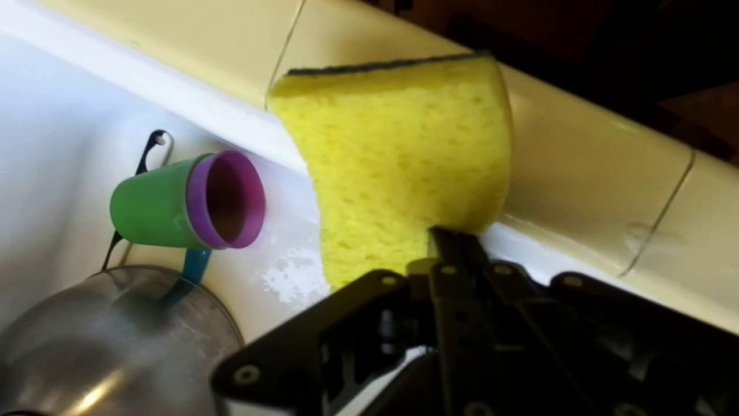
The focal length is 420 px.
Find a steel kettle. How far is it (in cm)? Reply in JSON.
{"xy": [121, 347], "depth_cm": 30.4}
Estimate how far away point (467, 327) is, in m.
0.093
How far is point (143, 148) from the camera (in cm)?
37.1
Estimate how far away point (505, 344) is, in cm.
10.9
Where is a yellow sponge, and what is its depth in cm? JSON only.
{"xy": [392, 162], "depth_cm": 14.3}
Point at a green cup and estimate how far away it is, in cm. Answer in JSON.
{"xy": [153, 203], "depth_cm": 31.0}
